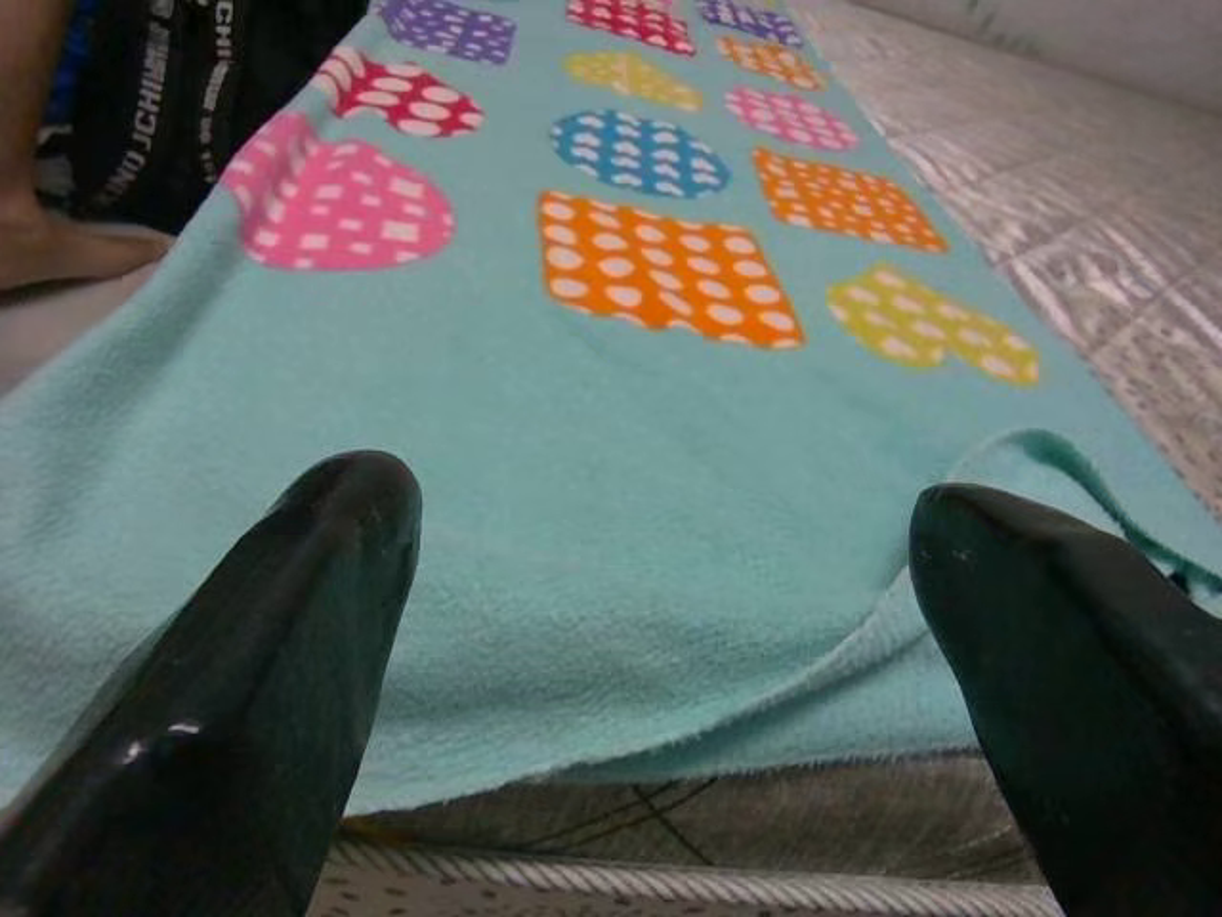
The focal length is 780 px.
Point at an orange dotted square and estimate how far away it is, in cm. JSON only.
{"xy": [655, 272], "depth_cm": 42.1}
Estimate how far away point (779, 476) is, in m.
0.31
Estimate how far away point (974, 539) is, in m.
0.09
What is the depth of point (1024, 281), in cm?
55.9
